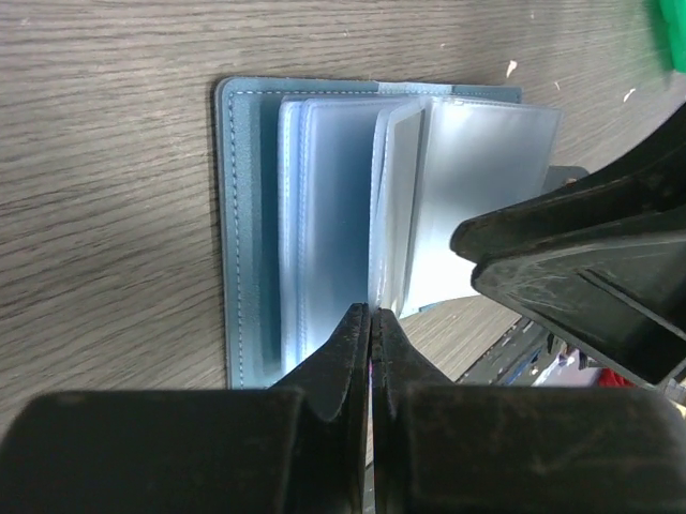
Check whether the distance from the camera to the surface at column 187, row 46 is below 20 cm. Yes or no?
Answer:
yes
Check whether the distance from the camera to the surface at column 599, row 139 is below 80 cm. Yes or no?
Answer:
yes
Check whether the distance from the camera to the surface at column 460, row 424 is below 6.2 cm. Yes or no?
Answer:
yes
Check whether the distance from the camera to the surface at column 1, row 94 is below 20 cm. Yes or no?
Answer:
yes
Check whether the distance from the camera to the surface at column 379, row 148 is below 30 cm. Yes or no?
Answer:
yes
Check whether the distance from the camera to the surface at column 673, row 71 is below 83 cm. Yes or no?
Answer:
yes
